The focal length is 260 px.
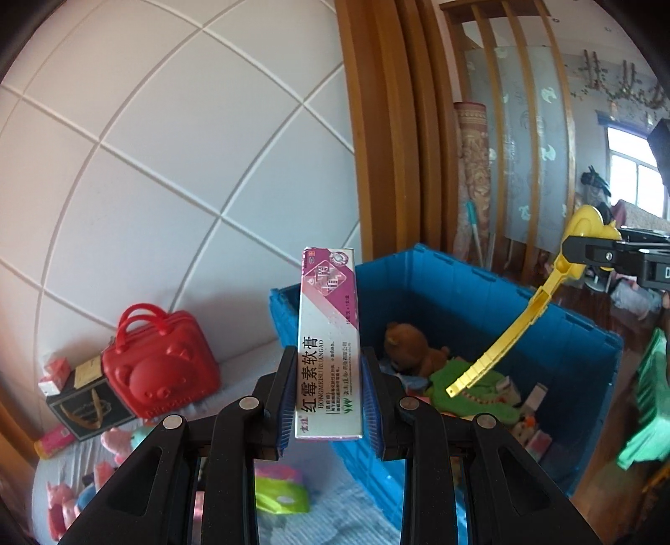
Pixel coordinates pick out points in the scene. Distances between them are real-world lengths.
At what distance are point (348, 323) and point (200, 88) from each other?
0.744 m

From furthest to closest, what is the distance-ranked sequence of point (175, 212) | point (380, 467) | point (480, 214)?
point (480, 214) > point (175, 212) > point (380, 467)

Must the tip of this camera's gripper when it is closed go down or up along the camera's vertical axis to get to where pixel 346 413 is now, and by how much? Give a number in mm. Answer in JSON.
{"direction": "down", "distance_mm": 19}

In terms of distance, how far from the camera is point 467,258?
1.178m

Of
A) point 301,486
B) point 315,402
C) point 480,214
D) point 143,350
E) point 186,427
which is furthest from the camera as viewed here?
point 480,214

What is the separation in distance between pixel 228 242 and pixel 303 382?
2.188 feet

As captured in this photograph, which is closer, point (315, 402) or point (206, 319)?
point (315, 402)

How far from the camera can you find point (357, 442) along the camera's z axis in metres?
0.250

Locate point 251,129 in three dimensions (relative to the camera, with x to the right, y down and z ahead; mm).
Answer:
(-225, -440, 604)

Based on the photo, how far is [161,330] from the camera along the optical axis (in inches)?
20.42

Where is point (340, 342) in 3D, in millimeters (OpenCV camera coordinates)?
(4, 25, 117)

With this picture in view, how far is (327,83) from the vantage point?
0.661 m

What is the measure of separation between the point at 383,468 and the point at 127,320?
0.599 meters

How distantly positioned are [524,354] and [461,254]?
79.8 centimetres

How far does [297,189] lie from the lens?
0.751 meters

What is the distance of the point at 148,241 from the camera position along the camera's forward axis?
549mm

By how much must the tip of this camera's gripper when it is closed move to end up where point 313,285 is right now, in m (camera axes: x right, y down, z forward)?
(-0.009, -0.036, 0.002)

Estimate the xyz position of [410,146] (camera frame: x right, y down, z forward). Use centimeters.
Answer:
(26.3, -46.6, 74.0)

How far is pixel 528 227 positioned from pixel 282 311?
1431 mm

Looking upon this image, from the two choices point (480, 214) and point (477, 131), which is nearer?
point (477, 131)

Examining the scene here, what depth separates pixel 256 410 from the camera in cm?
7.5

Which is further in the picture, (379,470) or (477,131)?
(477,131)

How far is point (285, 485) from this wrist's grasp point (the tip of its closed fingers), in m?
0.418

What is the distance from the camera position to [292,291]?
53.4 centimetres

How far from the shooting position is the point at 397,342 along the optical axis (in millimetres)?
566

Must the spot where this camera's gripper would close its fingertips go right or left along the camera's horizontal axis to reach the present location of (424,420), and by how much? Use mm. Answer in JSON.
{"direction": "right", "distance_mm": 29}

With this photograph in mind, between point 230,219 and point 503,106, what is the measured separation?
1520 mm
